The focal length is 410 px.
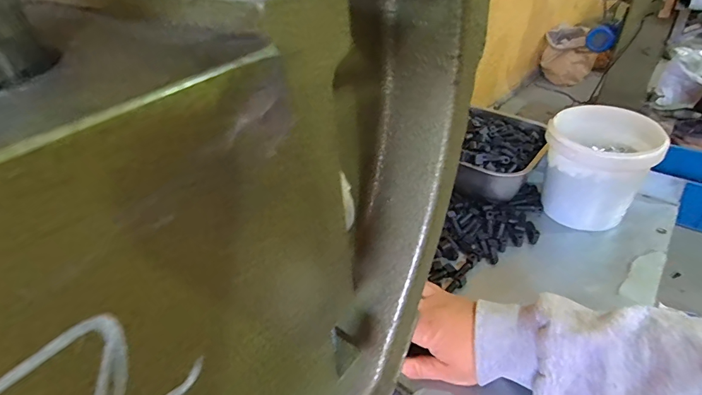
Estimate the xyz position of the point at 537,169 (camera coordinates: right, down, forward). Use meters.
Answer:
(0.292, -0.044, 0.637)

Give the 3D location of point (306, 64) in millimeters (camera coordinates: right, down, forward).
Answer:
(-9, -26, 80)

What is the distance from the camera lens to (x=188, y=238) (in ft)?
0.218

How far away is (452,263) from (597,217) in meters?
0.193

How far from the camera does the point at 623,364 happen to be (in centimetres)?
31.1

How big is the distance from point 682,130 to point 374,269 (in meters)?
2.671

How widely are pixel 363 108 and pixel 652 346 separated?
1.020 ft

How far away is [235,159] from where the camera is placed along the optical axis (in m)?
0.069

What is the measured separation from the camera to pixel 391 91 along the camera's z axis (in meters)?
0.148

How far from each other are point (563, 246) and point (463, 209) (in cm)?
12.8

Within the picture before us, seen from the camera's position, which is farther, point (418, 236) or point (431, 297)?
point (431, 297)

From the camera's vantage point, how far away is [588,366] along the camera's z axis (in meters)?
0.310

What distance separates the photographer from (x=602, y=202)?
1.617 ft

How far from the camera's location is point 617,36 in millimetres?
2318

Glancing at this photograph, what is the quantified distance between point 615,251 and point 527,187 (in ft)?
0.460

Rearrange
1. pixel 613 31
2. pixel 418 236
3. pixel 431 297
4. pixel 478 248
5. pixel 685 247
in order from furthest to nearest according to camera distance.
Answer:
pixel 613 31 > pixel 685 247 > pixel 478 248 > pixel 431 297 > pixel 418 236

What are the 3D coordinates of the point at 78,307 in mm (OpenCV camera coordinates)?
(-37, 15, 55)

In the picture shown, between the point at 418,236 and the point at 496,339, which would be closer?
the point at 418,236

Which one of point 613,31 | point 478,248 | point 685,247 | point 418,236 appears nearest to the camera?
point 418,236

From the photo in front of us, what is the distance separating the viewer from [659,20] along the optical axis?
2024mm

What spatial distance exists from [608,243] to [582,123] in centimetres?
15.6

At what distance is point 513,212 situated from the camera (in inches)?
21.86

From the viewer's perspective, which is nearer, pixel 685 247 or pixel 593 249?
pixel 593 249
